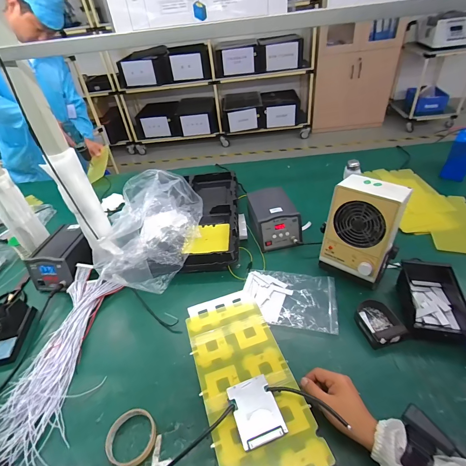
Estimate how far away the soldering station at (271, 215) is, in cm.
90.0
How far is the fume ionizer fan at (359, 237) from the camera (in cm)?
69.3
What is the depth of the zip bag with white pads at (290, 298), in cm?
72.4
